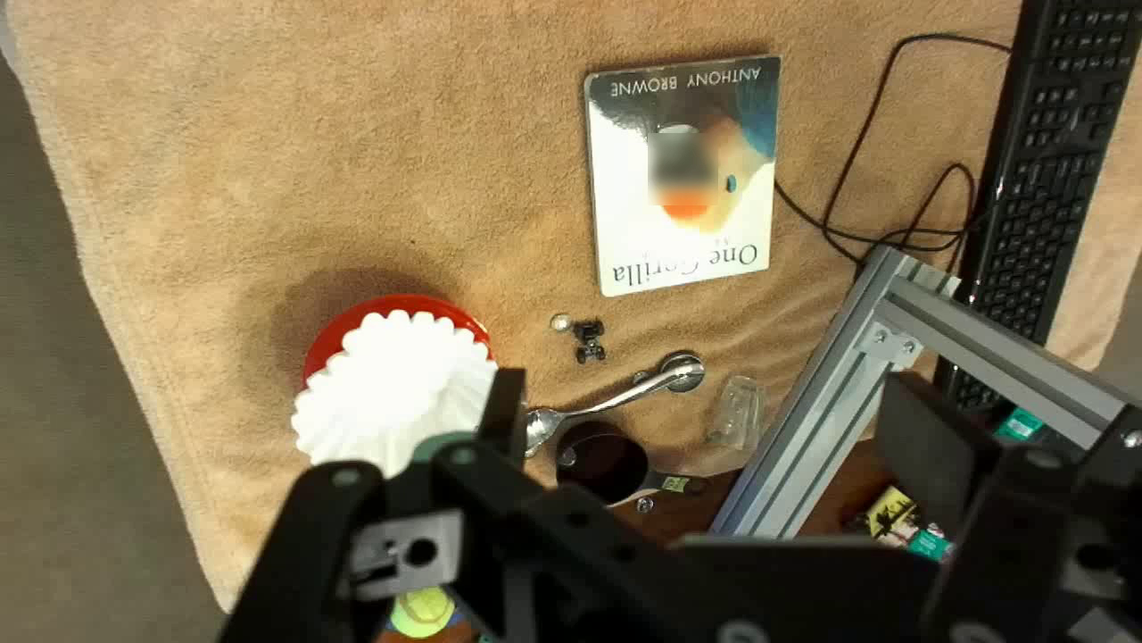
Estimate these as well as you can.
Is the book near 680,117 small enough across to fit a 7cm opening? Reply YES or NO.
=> NO.
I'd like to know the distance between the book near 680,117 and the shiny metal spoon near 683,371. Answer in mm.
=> ~235mm.
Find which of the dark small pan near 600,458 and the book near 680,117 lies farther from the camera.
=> The dark small pan.
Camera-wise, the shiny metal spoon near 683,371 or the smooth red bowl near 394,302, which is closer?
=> The smooth red bowl.
